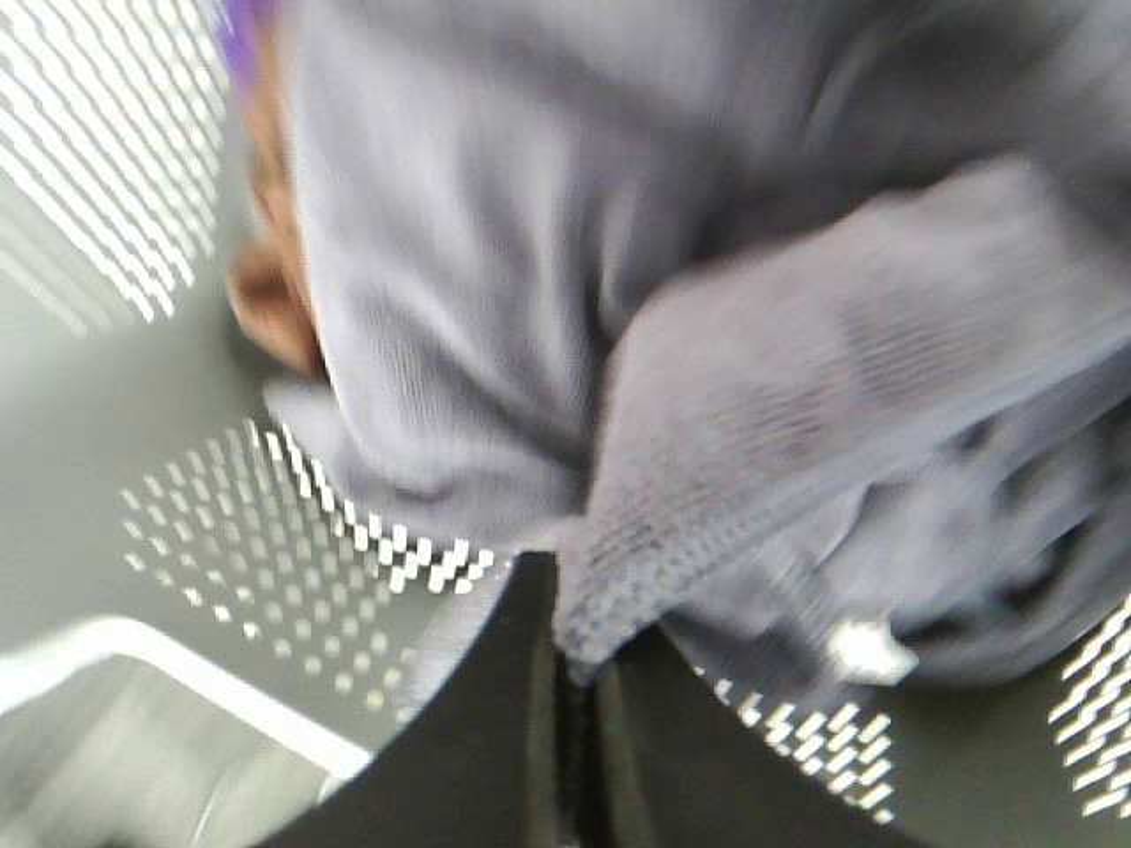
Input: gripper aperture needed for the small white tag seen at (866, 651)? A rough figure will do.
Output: Around 3 centimetres.
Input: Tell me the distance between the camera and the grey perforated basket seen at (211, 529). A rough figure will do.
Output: Around 29 centimetres.
